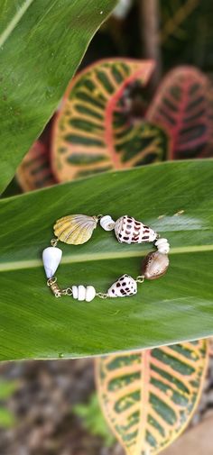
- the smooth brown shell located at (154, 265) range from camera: 486 millimetres
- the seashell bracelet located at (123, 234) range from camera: 496 millimetres
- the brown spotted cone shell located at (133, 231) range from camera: 492 millimetres
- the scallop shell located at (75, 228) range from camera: 498 millimetres
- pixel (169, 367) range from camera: 614 millimetres
